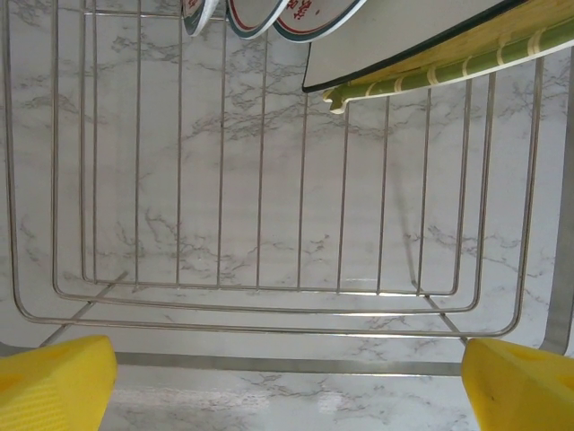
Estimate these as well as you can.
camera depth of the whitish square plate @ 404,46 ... 0.172 metres.
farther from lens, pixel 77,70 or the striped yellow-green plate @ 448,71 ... Pixel 77,70.
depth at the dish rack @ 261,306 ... 0.288 metres.
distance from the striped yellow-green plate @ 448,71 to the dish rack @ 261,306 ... 0.211 metres.
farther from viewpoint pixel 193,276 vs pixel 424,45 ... Pixel 193,276.
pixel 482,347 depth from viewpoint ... 0.085 metres.
